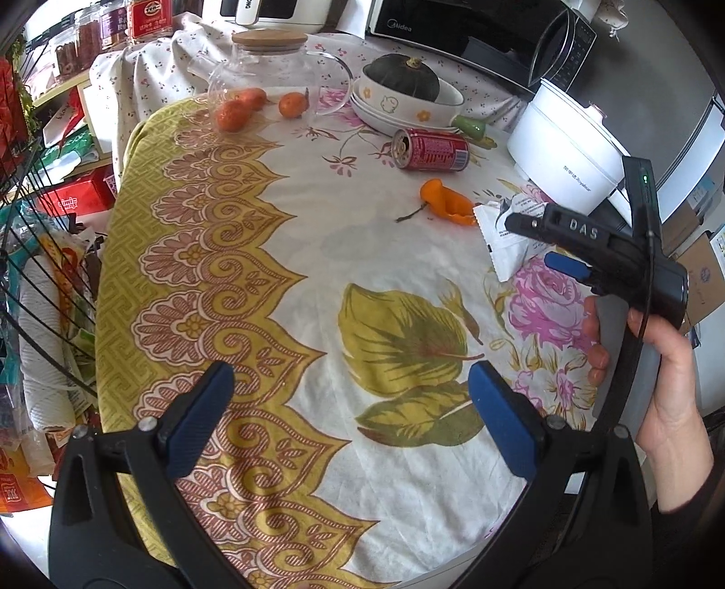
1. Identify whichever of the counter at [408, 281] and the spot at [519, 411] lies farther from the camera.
counter at [408, 281]
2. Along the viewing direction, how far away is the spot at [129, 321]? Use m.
0.153
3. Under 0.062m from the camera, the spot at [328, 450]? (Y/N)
N.
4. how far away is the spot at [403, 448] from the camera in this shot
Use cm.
15.7
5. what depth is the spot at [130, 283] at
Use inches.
6.5
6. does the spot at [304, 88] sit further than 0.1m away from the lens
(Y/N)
Y.
